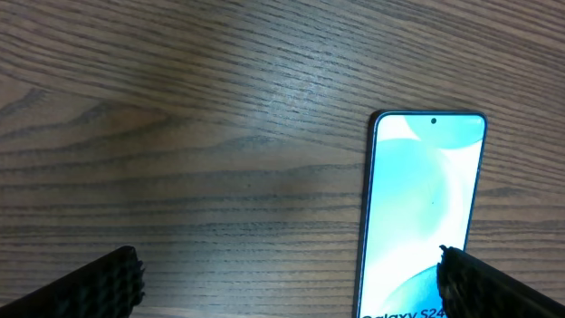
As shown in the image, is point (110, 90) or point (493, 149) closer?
point (110, 90)

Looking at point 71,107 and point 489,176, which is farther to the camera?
point 489,176

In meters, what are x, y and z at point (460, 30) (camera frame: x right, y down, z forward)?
(0.105, -0.076, 0.173)

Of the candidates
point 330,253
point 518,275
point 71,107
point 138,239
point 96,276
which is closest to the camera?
point 96,276

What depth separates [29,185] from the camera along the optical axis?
15.4cm

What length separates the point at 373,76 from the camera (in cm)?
17.1

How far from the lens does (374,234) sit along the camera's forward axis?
185 mm

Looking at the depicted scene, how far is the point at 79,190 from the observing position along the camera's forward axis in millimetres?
158

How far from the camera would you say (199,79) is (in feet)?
0.511

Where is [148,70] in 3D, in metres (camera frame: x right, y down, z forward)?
(-0.069, -0.046, 0.151)

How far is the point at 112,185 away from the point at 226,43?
99 mm

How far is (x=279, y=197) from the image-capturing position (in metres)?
0.178

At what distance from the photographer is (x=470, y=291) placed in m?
0.072

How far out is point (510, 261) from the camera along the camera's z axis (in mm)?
220

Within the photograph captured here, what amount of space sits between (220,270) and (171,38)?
0.136 meters

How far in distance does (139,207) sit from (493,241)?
0.243 meters

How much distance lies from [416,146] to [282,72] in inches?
3.52

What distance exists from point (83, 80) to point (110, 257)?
10.7 cm

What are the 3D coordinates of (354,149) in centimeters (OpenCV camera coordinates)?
(4.4, -0.5, 17.9)

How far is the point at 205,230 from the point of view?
0.575 ft

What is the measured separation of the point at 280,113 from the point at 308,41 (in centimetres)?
4.2

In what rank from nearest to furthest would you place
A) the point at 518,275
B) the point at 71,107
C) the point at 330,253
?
1. the point at 71,107
2. the point at 330,253
3. the point at 518,275
